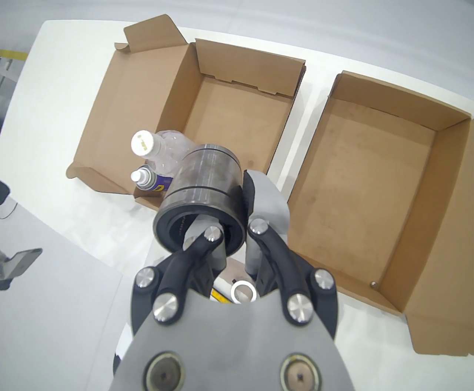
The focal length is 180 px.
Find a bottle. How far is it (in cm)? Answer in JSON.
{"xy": [163, 150], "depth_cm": 20.9}
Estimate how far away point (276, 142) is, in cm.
34.3
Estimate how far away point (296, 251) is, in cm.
32.7
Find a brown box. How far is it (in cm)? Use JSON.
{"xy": [380, 203], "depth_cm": 30.3}
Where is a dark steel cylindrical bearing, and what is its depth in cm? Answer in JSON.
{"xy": [206, 185], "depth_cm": 10.3}
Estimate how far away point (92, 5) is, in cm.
161.0
